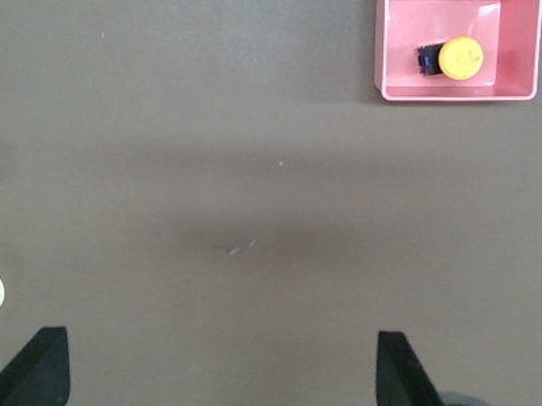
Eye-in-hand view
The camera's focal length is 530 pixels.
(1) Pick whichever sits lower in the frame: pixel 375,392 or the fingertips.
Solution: pixel 375,392
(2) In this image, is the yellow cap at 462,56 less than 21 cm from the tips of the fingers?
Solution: no
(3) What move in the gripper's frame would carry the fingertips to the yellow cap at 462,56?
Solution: 19.3 cm to the right; 11.1 cm up; 31.6 cm forward
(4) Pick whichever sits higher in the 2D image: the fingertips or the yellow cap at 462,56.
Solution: the yellow cap at 462,56
